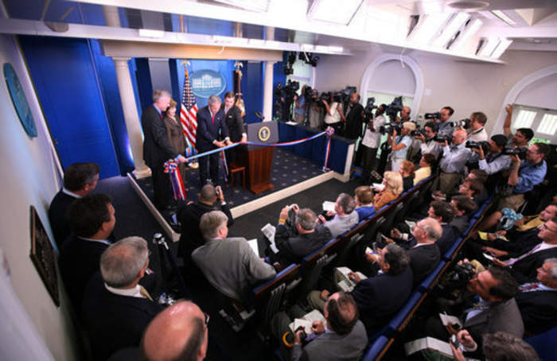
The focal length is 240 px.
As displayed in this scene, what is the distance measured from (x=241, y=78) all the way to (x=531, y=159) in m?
7.05

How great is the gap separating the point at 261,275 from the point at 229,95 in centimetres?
348

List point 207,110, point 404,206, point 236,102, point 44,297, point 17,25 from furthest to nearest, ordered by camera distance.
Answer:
point 236,102, point 207,110, point 404,206, point 17,25, point 44,297

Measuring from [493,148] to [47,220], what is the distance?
18.3ft

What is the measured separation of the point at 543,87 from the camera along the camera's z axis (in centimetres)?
534

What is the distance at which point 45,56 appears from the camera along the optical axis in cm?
404

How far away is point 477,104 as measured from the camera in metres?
5.98

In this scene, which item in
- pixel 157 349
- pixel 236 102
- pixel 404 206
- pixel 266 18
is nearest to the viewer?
pixel 157 349

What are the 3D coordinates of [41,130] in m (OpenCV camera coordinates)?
(-3.48, -0.73, 3.59)

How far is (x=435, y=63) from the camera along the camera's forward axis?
20.7 feet

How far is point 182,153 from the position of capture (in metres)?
4.11

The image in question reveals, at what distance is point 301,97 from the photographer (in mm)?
7645

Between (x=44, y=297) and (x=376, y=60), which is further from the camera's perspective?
(x=376, y=60)

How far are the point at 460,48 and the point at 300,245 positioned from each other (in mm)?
4108

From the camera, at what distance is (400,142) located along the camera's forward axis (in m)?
4.73

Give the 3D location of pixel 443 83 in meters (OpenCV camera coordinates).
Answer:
(4.27, -2.52, 6.32)

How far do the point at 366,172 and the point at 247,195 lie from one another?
2859mm

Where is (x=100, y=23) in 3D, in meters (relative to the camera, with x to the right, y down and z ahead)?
(-1.65, -1.46, 2.26)

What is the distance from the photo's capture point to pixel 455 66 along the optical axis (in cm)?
605

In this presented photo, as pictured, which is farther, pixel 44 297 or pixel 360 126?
pixel 360 126

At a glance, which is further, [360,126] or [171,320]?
[360,126]

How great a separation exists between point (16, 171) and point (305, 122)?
705cm

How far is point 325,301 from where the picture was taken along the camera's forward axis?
229cm
